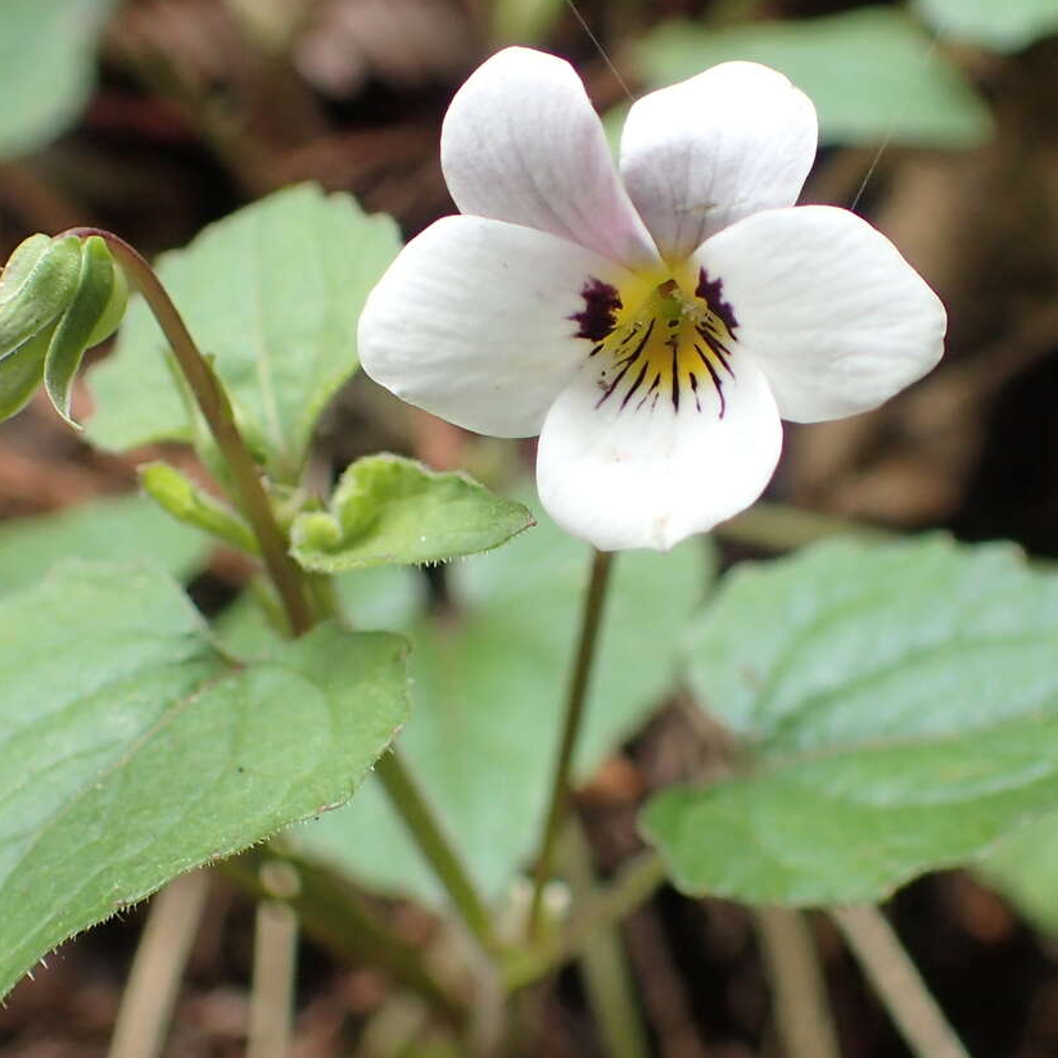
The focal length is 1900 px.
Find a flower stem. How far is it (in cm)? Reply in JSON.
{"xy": [218, 430], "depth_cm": 6.7}
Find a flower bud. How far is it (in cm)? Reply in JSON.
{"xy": [7, 333], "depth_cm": 6.1}
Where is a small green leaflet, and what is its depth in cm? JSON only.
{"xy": [931, 711], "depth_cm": 8.2}
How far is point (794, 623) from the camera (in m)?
0.09
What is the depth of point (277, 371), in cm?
7.6
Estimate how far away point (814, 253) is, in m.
0.06
